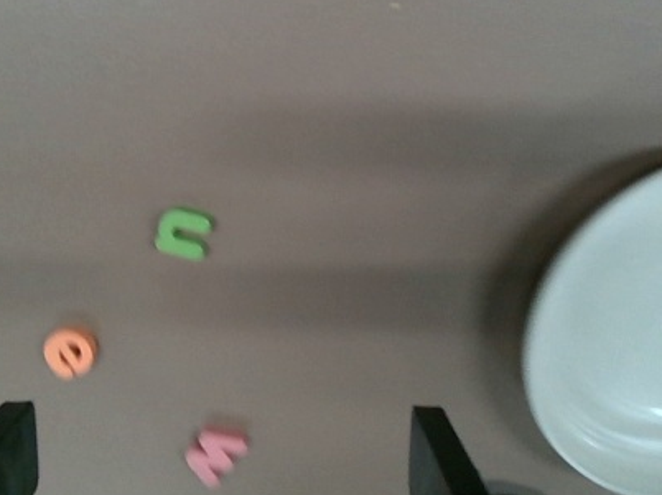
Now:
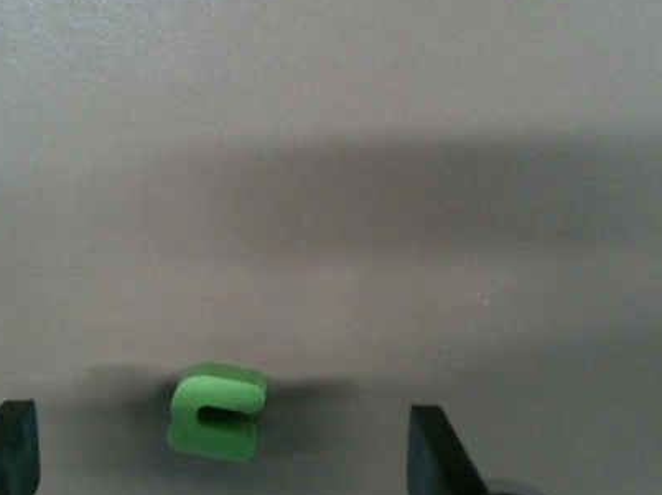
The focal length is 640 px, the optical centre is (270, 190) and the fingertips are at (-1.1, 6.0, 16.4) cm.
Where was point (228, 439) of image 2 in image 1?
[188, 247]
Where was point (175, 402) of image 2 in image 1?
[160, 224]
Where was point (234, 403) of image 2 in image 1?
[194, 228]
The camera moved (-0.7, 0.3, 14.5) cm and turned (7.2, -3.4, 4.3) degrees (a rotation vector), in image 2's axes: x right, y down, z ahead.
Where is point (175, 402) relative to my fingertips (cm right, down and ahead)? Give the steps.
Same point in image 1: (160, 224)
Lens distortion: small
With the camera's turn undone = (160, 224) rotated by (-7.2, 3.4, -4.3) degrees = (203, 312)
Parallax in y = 312 − 402 = -90 px
Pixels from centre = 312 − 190 = 122 px
Depth = (focal length × move down − pixels from centre × move ahead) ÷ parallax = (640 × 0.3 − 122 × 14.5) ÷ (-90) = (192 − 1769) ÷ (-90) = -1577 ÷ (-90) = 17.5 cm
Right of the camera = (x − centre x) × depth ÷ focal length = (175 − 270) × 17.5 ÷ 640 = -2.6 cm
Down from the camera = (y − centre y) × depth ÷ focal length = (402 − 190) × 17.5 ÷ 640 = 5.8 cm
From the fingertips = (right, down, depth) − fingertips = (-2.6, 5.8, 17.5) − (-1.1, 6.0, 16.4) = (-1.5, -0.2, 1.1) cm
Between the fingers? maybe
